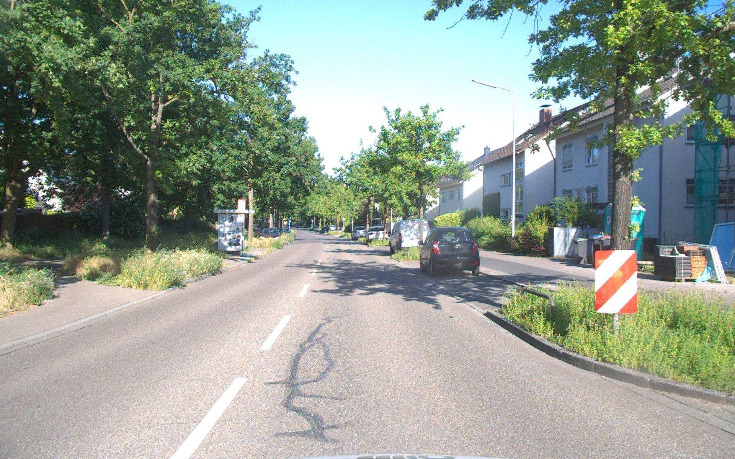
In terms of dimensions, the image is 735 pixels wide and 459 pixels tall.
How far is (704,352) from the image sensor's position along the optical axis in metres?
6.75

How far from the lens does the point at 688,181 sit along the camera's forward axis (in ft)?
92.6

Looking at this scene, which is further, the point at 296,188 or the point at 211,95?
the point at 296,188

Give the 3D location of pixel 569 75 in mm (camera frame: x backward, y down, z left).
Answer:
(-9500, -2210, -3015)

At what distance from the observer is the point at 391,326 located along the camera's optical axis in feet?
31.8

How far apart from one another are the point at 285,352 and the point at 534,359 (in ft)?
9.90

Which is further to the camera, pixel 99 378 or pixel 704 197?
pixel 704 197

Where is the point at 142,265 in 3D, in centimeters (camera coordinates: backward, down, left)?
(-1692, 103, 631)

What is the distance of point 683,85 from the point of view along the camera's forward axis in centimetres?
1091

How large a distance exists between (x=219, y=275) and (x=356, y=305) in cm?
994

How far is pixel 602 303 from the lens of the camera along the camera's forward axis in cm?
774

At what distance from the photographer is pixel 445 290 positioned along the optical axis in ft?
51.3

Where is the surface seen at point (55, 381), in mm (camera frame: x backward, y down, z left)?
(-6335, 1518, 3263)

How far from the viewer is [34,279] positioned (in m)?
12.9

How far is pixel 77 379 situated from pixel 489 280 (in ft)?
42.7

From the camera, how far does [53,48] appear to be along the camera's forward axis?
9582 mm

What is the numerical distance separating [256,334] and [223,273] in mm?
13458

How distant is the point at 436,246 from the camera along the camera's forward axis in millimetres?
19829

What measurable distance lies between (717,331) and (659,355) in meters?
1.13

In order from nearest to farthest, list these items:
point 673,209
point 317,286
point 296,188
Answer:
point 317,286 < point 673,209 < point 296,188

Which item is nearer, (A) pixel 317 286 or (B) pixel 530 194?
(A) pixel 317 286

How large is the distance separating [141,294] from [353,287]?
5135 mm

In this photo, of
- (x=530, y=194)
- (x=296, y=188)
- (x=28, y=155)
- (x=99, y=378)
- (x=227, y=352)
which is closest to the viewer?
(x=99, y=378)
